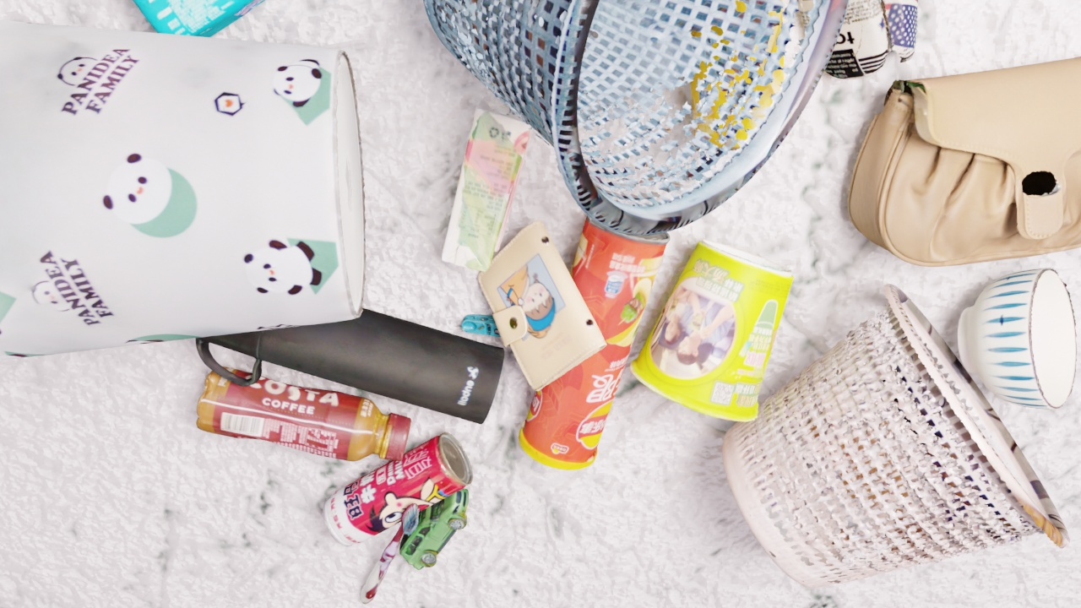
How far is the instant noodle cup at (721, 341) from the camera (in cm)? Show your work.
Opposite edges: (753, 257), (688, 408)
True span across the line of sight ≈ 13.5 cm
Span in the image = sqrt((753 - 688)^2 + (408 - 257)^2) = 164 px
Focal length ≈ 770 px
Depth = focal length * true span / span in the image = 770 * 13.5 / 164 = 63.4 cm
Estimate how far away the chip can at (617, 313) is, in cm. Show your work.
Opposite edges: (626, 237), (554, 468)
True span across the line of sight ≈ 20.3 cm
Span in the image = sqrt((626 - 554)^2 + (468 - 237)^2) = 242 px
Depth = focal length * true span / span in the image = 770 * 20.3 / 242 = 64.6 cm
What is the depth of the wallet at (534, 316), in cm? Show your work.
Opposite edges: (504, 247), (569, 371)
True span across the line of sight ≈ 11.3 cm
Span in the image = sqrt((569 - 504)^2 + (371 - 247)^2) = 140 px
Depth = focal length * true span / span in the image = 770 * 11.3 / 140 = 62.1 cm
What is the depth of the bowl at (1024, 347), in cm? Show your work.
Opposite edges: (1029, 270), (1029, 406)
True span across the line of sight ≈ 11.6 cm
Span in the image = 406 - 270 = 136 px
Depth = focal length * true span / span in the image = 770 * 11.6 / 136 = 65.7 cm
